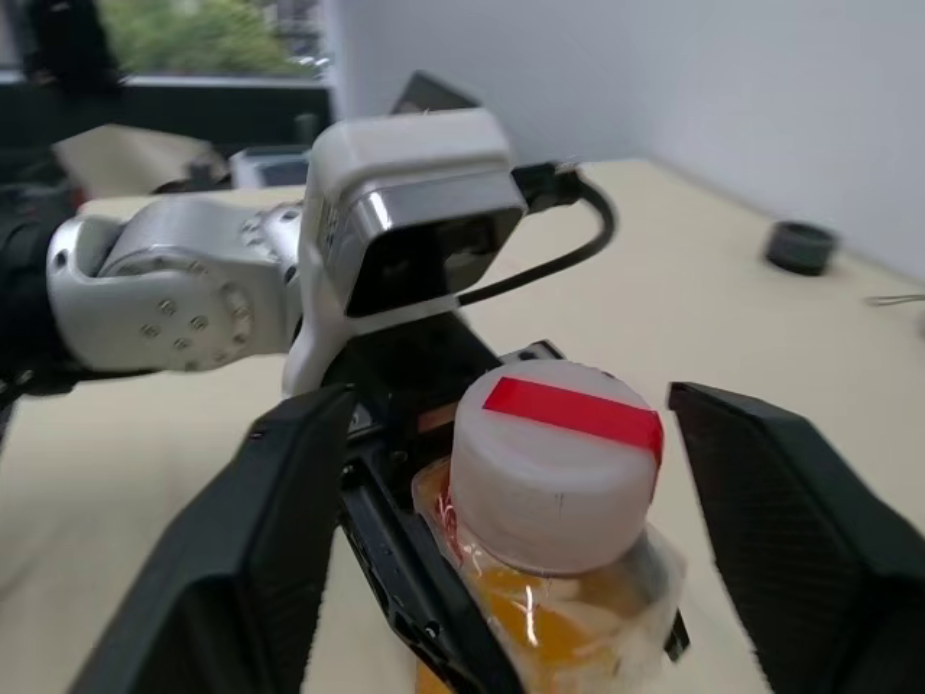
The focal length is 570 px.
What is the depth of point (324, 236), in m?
0.140
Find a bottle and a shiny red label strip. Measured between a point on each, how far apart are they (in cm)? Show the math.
Bottle: pixel (535, 506), depth ≈ 9.7 cm
Shiny red label strip: pixel (593, 415), depth ≈ 10.6 cm
Gap across the image ≈ 1.9 cm
Depth gap = 10.6 - 9.7 = 0.9 cm
Total distance = √(gap across the image² + depth gap²) = √(1.9² + 0.9²) = 2.1 cm
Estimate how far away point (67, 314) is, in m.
0.196
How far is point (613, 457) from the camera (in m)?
0.099
